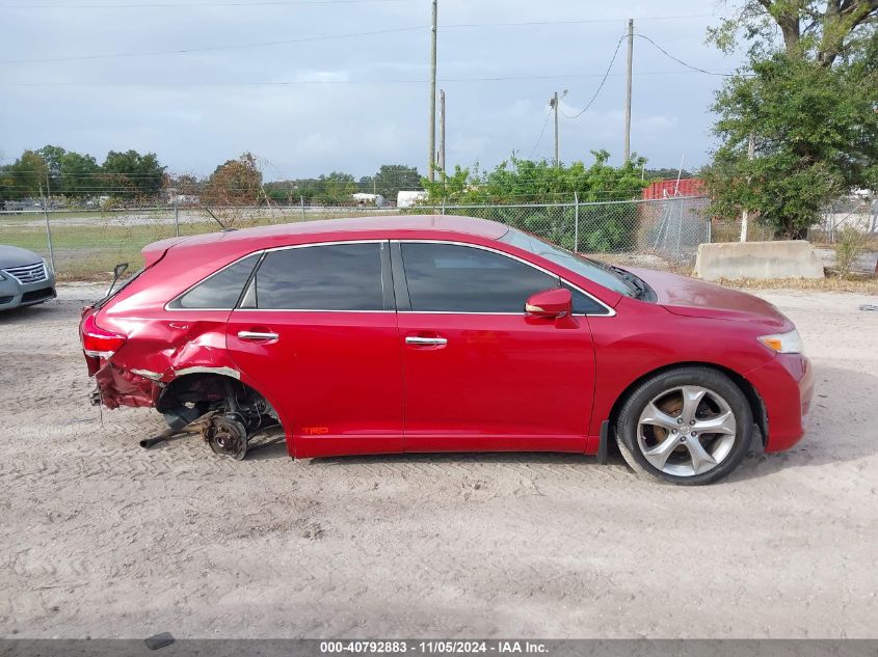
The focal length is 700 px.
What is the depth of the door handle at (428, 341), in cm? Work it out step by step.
Endpoints: (404, 340), (447, 342)
True size ≈ 25.1 cm
Size in the image = √((447 - 404)² + (342 - 340)²) = 43 px
Distance from the camera = focal length · true size / size in the image = 700 · 25.1 / 43 = 408.6 cm
